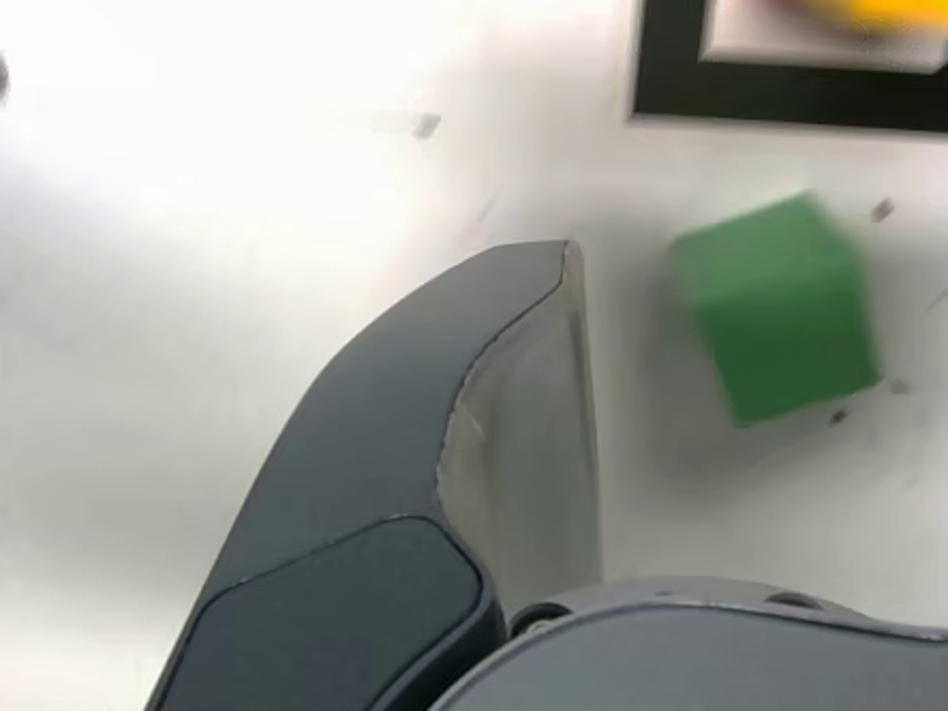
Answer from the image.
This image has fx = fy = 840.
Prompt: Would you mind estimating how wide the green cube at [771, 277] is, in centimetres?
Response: 4.0

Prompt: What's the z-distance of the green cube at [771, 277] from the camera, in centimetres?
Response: 20.4

